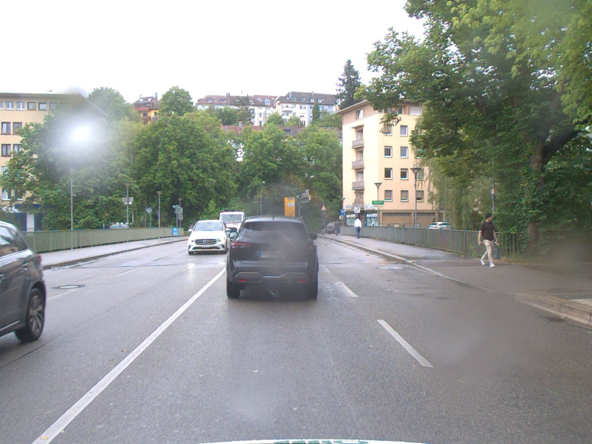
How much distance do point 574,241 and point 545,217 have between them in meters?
1.22

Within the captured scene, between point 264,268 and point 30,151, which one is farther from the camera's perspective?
point 30,151

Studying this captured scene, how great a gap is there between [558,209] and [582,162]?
182 cm

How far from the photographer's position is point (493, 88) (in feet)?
71.9

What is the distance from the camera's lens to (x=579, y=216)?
22.6 m

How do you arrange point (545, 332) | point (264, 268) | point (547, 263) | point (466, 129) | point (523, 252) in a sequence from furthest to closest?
point (466, 129)
point (523, 252)
point (547, 263)
point (264, 268)
point (545, 332)

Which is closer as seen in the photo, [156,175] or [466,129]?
[466,129]

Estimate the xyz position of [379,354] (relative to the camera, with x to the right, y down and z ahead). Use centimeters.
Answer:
(95, 145, 686)

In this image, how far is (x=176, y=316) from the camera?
9528 mm

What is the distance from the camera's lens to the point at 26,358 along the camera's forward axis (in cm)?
686

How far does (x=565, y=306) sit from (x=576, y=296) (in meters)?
0.74

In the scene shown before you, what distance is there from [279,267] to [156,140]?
71249mm

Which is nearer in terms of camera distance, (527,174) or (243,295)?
(243,295)

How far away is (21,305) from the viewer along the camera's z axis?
736 cm

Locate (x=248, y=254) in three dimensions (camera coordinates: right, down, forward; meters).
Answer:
(-0.88, 0.56, 10.97)

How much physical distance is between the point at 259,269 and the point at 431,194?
6164 cm

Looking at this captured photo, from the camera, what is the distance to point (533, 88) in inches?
820

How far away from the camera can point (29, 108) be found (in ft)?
257

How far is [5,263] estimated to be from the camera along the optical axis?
656cm

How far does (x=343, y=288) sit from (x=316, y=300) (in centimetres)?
220

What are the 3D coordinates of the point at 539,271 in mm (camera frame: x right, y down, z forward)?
(7170, 1382, 17706)

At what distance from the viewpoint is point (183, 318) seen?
9631 mm

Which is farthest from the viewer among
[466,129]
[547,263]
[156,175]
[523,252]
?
[156,175]
